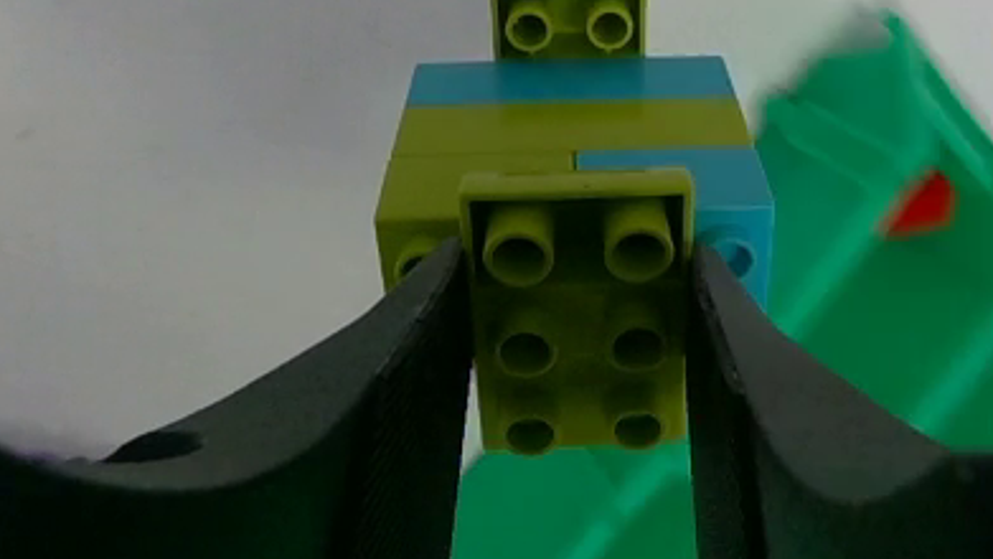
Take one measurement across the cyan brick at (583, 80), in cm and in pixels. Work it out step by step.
Real span ≈ 6.0 cm
Edge pixels: (412, 84), (727, 77)
Apparent span = √((727 - 412)² + (84 - 77)²) = 315 px
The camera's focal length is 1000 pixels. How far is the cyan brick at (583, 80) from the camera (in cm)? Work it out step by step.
Depth = focal length × real span / apparent span = 1000 × 6.0 / 315 = 19.0 cm
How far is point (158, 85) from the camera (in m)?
0.288
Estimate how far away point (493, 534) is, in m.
0.387
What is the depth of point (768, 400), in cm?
8.8
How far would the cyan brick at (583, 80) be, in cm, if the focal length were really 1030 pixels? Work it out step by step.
Depth = focal length × real span / apparent span = 1030 × 6.0 / 315 = 19.6 cm
